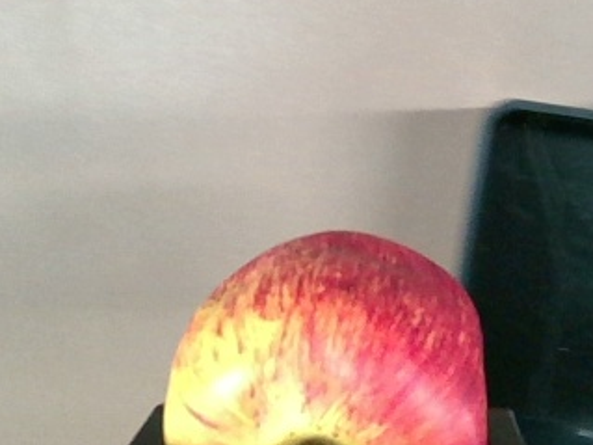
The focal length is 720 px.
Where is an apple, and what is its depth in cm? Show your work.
Location: (328, 395)
Edges: (164, 420), (486, 420)
Apparent size = 486 - 164 = 322 px
True size ≈ 6.1 cm
Depth = focal length * true size / apparent size = 720 * 6.1 / 322 = 13.6 cm
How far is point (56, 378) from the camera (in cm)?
45.8
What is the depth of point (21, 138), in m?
0.429
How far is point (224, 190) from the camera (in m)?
0.423
